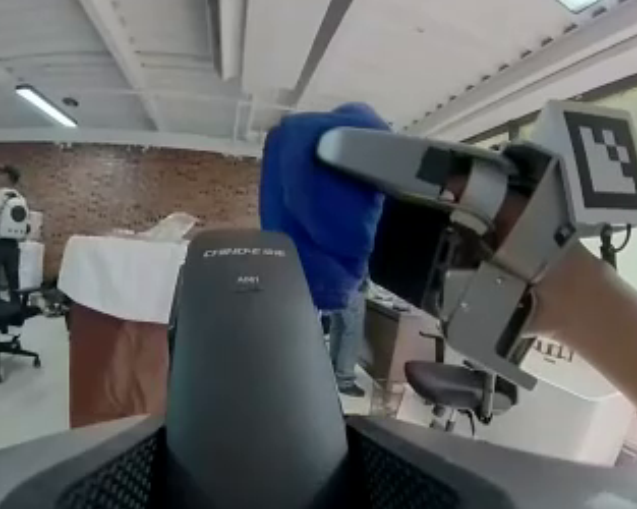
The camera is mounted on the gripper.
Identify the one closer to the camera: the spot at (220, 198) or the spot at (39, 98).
The spot at (39, 98).
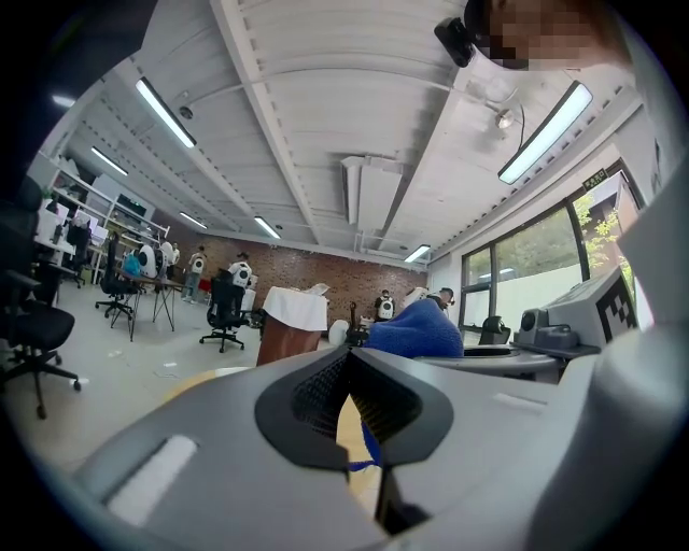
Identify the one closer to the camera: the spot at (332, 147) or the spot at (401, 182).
The spot at (332, 147).
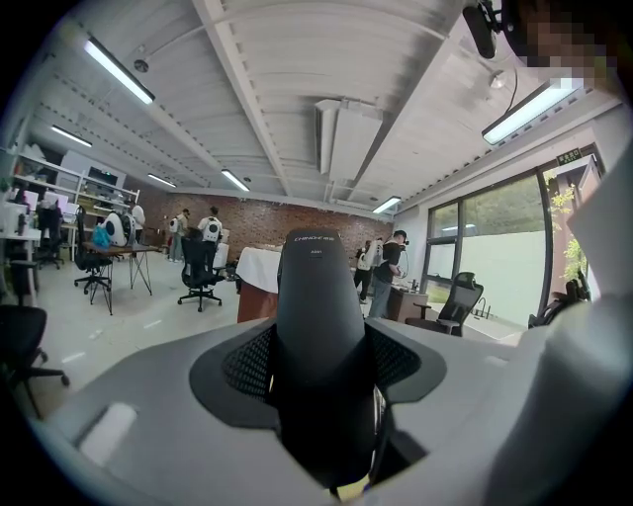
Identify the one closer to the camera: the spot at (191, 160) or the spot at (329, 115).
The spot at (329, 115).
